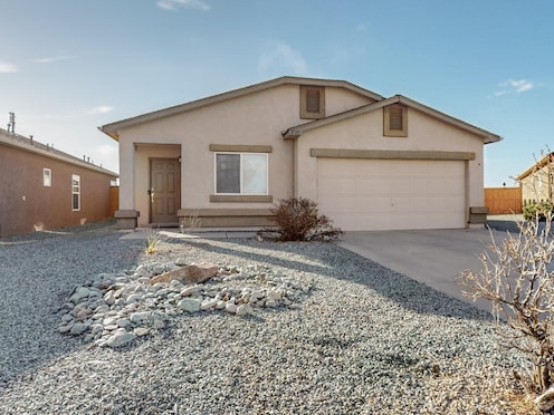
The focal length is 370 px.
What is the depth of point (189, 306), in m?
4.074
